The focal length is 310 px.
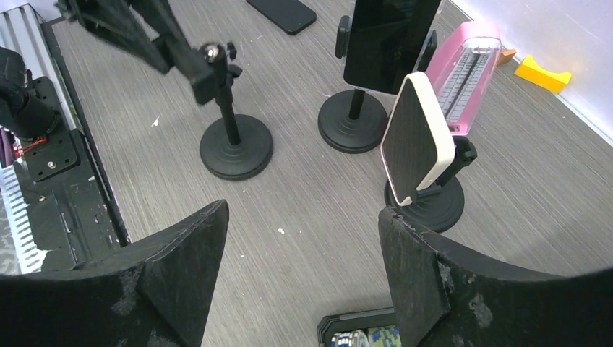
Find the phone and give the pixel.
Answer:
[282, 13]

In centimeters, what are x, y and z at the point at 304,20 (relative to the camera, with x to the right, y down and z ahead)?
(-0.7, -29.3, 59.2)

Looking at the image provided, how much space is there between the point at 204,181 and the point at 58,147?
24.5 cm

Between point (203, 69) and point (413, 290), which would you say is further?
point (203, 69)

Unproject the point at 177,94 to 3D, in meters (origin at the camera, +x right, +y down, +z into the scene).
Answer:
(-0.227, -0.139, 0.539)

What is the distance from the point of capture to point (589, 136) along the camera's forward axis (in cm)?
49.6

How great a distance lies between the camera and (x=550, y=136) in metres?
0.50

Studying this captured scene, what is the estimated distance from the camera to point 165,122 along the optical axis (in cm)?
51.8

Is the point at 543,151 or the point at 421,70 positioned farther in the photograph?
the point at 543,151

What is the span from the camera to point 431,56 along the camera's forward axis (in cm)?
30.0

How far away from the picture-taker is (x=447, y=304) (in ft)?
0.25

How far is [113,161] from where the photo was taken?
1.611ft

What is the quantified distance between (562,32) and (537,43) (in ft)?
0.13

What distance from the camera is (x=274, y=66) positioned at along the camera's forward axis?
0.56 meters

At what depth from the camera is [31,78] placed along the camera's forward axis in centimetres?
53.0

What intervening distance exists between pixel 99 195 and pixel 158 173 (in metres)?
0.09

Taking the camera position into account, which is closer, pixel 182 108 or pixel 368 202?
pixel 368 202

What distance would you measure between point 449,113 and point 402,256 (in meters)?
0.34
